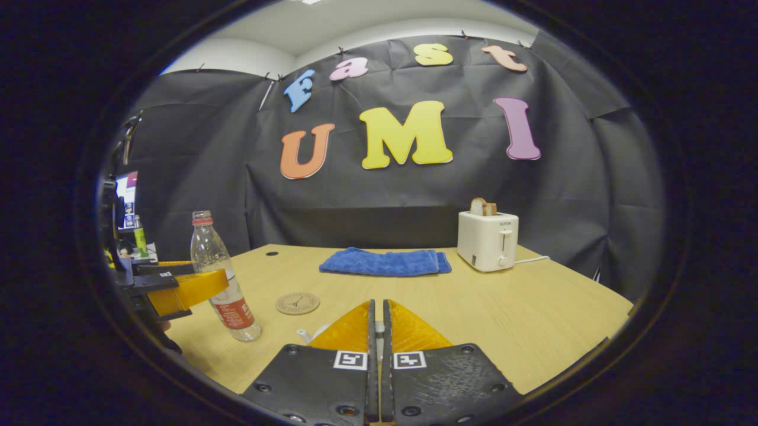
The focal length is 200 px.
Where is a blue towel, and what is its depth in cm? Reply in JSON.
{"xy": [385, 262], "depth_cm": 55.1}
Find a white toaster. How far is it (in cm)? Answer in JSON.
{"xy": [487, 239], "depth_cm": 41.7}
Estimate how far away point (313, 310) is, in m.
0.322
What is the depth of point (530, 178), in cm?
52.2
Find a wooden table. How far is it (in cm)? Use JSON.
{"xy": [533, 307], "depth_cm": 23.5}
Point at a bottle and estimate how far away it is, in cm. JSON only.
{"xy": [235, 313], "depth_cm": 18.4}
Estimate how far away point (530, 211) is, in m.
0.553
